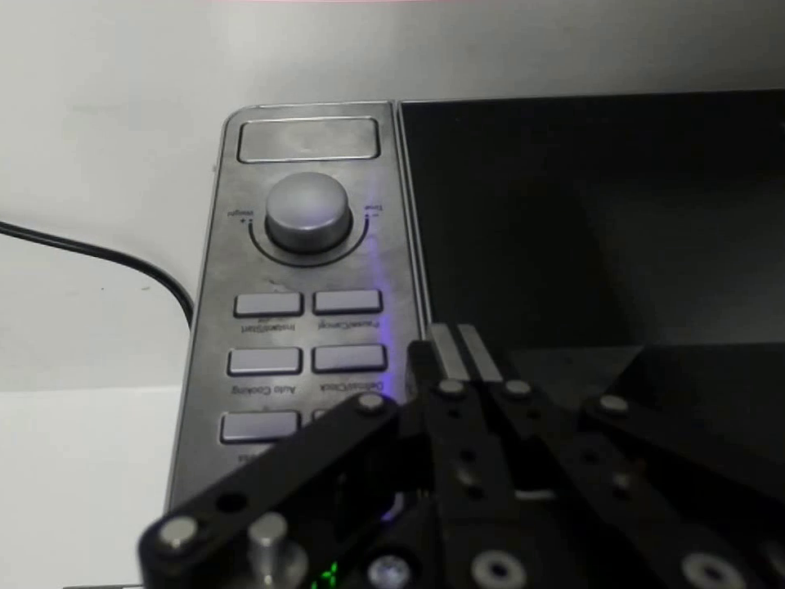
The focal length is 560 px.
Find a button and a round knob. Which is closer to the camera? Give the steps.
Button: pixel (338, 358), depth ≈ 17.7 cm
Round knob: pixel (308, 213), depth ≈ 20.1 cm
Compare the depths: 17.7 < 20.1
Closer: button
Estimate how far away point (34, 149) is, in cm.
28.9
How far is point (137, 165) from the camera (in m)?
0.300
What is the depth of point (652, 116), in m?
0.246
